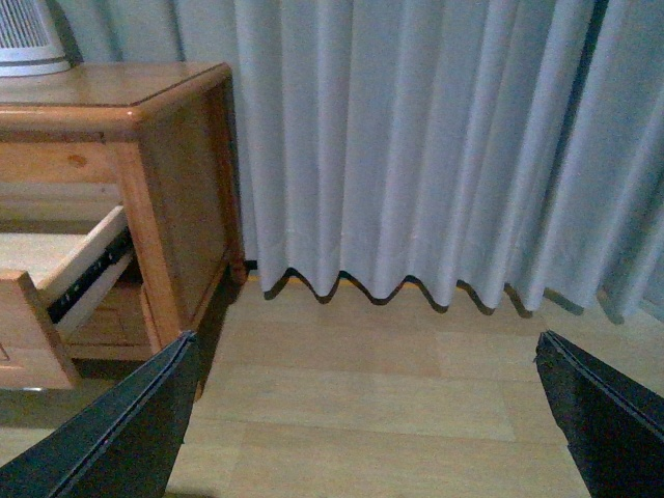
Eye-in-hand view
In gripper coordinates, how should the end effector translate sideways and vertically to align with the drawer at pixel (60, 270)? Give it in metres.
0.289 metres to the left, 0.156 metres down

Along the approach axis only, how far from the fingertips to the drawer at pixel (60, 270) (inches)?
Roughly 11.0 inches

